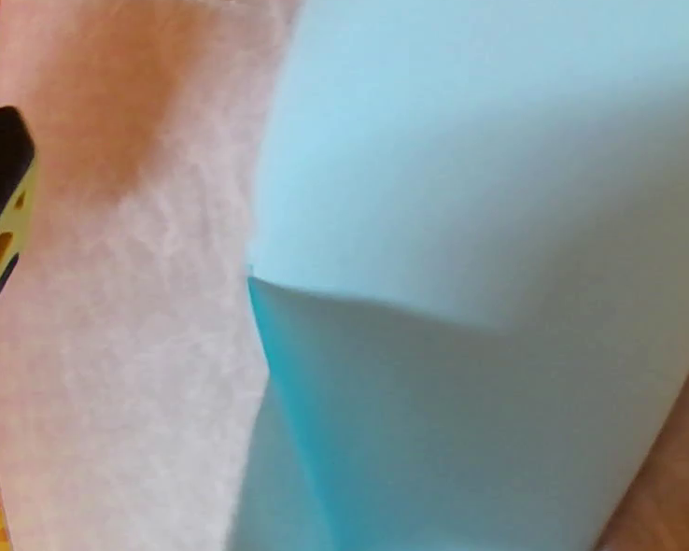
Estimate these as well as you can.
Q: how far past the surface at <470, 527> is the surface at <67, 414>, depth-wise
A: About 0.190 m
Q: how far past the surface at <372, 329> is the surface at <275, 300>, depth-wise
A: About 0.024 m
Q: how far past the sheet at <528, 57> is the surface at <17, 35>, depth-wise
A: About 0.323 m
Q: How far from the camera would you say the surface at <544, 84> is?
A: About 0.094 m
Q: How far away from the viewer does the surface at <539, 394> sit?
A: About 0.096 m
Q: Taking depth into account, what's the distance between the surface at <372, 329> and the sheet at <528, 57>?
A: About 0.058 m
Q: Based on this photo, what's the distance between the surface at <275, 300> and the surface at <539, 394>?
A: About 0.069 m
